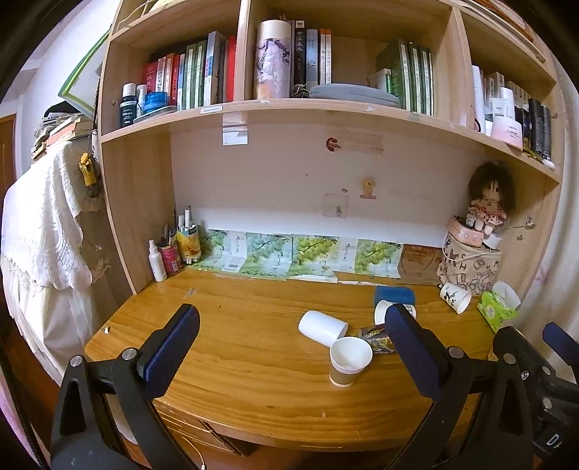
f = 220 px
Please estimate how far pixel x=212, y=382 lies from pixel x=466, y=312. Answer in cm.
That's roughly 68.2 cm.
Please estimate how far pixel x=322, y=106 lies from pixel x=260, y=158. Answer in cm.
That's roughly 36.8 cm.
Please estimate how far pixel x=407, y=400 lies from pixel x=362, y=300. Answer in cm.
That's roughly 30.7 cm.
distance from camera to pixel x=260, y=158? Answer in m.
Looks like 0.619 m.
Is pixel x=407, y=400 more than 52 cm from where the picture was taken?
No
